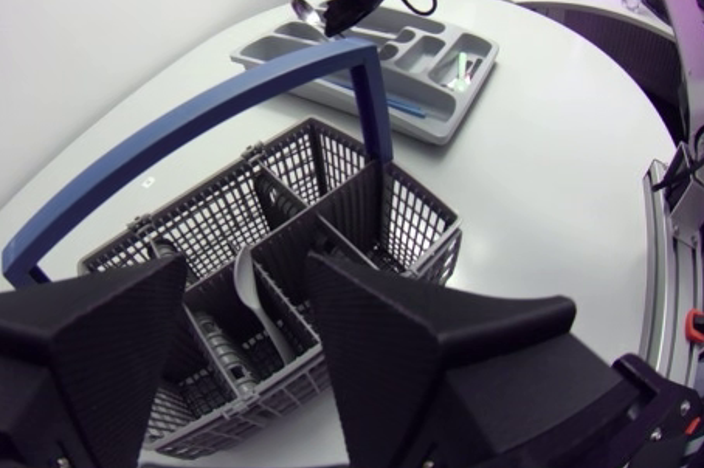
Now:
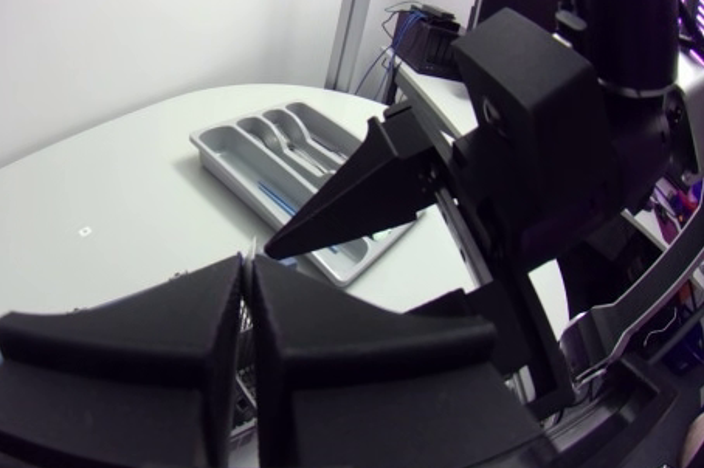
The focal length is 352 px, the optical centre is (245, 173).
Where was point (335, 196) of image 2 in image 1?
moved
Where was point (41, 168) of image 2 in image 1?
[90, 144]
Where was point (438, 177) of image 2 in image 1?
moved
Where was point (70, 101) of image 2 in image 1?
[101, 74]
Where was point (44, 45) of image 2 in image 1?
[55, 27]
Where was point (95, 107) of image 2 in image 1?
[128, 73]
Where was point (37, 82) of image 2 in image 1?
[61, 65]
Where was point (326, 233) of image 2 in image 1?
moved
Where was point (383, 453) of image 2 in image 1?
on the gripper
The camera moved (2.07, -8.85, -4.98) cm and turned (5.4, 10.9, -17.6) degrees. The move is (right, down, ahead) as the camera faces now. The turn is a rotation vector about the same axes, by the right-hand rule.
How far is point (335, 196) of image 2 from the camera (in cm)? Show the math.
In image 1: it moved, so can't triangulate
Depth by eye ≈ 14.5 cm
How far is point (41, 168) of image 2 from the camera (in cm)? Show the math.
In image 1: (90, 144)
Lens distortion: too large to triangulate
Depth by eye ≈ 58.3 cm
